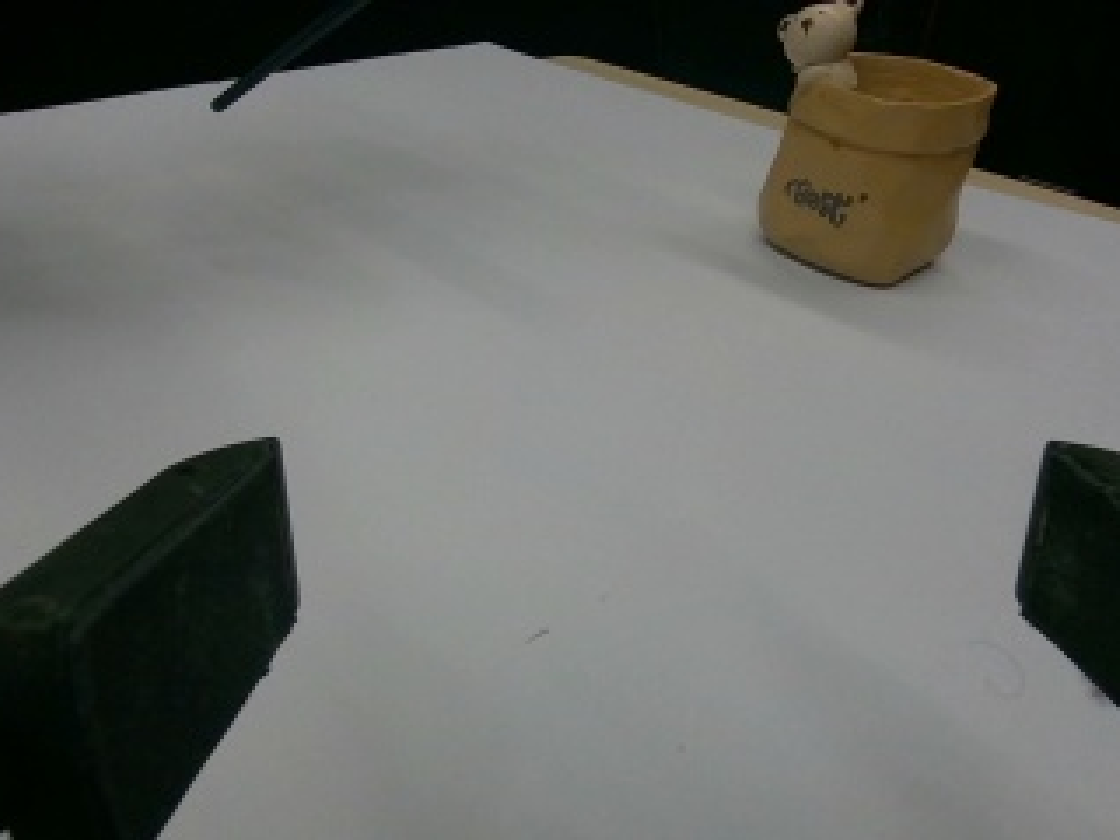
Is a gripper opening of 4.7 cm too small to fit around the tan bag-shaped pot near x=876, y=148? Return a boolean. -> true
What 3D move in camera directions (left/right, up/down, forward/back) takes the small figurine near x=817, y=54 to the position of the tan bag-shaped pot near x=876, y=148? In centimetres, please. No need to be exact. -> 2 cm right; 4 cm down; 0 cm back
